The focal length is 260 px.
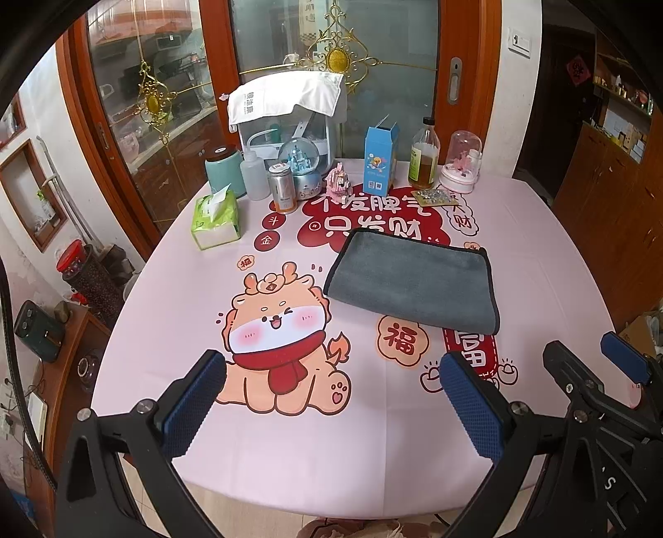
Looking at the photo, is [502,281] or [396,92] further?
[396,92]

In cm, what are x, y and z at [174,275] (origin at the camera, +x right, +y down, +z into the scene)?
(-33.3, -0.9, 47.5)

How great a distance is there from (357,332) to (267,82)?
2.043 feet

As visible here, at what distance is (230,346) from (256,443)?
15.7 cm

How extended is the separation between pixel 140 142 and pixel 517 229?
54.91 inches

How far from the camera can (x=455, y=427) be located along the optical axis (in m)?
0.276

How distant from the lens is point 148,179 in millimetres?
911

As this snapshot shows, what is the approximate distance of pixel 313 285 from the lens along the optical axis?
0.443 m

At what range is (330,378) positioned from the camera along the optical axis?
33.8cm

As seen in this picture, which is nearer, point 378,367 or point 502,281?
point 378,367

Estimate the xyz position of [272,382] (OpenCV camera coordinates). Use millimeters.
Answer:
(-82, 146, 337)

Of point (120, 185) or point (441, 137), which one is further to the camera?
point (120, 185)

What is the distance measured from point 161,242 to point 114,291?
1.057 metres

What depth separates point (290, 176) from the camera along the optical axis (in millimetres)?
518

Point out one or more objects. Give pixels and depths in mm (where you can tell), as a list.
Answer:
- green tissue pack (216, 221): 489 mm
- clear glass bottle (424, 154)
- round bench (290, 455): 270 mm

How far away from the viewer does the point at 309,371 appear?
0.347m

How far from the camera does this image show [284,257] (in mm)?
487

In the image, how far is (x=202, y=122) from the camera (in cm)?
73.0
